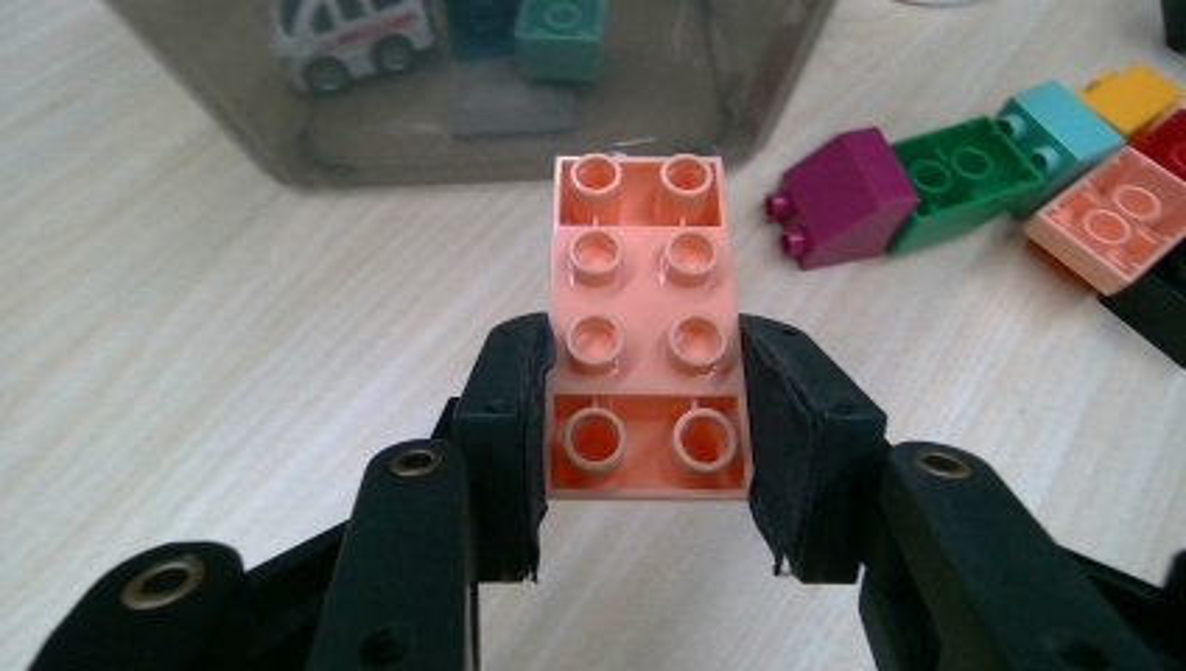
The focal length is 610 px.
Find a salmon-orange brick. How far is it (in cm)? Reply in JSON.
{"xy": [641, 328], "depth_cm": 12.1}
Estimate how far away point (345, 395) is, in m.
0.193
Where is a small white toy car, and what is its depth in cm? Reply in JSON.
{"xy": [348, 34], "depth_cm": 16.5}
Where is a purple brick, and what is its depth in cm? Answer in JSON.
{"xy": [843, 194], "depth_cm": 19.3}
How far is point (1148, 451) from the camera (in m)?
0.180
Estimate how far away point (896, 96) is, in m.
0.247
